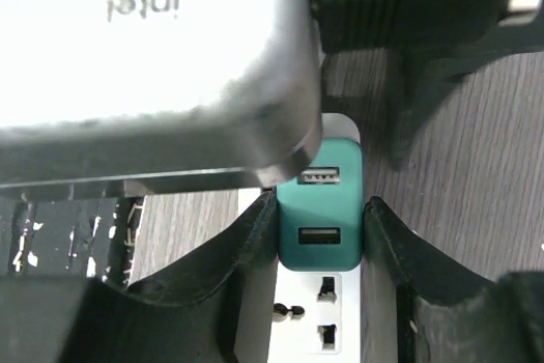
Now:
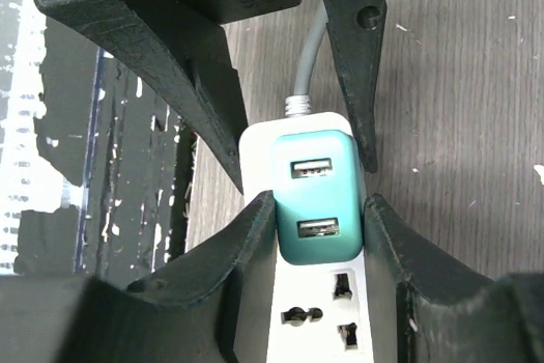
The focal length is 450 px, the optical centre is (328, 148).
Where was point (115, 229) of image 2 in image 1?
[32, 259]
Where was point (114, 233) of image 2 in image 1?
[30, 264]
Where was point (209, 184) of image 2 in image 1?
[164, 217]
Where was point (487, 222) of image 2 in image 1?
hidden
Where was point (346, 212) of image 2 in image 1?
moved
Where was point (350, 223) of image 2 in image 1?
moved
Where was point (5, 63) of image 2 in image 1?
out of view
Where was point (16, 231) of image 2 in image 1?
out of view
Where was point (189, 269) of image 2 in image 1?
on the gripper
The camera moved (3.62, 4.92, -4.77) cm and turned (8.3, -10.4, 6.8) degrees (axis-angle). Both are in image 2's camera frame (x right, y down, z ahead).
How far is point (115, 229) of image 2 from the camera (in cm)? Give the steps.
Match in image 1: (32, 259)
Lens distortion: small
With the camera's turn undone = (32, 259) rotated by (-8.3, 10.4, -6.8) degrees = (144, 346)
Shift in y = 346 - 229 = 117 px
Pixels from centre = 346 - 148 = 198 px
Depth = (focal length * move down - pixels from centre * move ahead) / shift = (450 * 4.92 - 198 * (-4.77)) / 117 = (2214 - (-944.46)) / 117 = 3158.46 / 117 = 27.0 cm
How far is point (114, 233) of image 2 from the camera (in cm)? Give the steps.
Match in image 1: (30, 264)
Lens distortion: small
With the camera's turn undone = (30, 264) rotated by (-8.3, 10.4, -6.8) degrees = (142, 351)
Shift in y = 351 - 233 = 118 px
Pixels from centre = 351 - 148 = 203 px
Depth = (focal length * move down - pixels from centre * move ahead) / shift = (450 * 4.92 - 203 * (-4.77)) / 118 = (2214 - (-968.31)) / 118 = 3182.31 / 118 = 27.0 cm
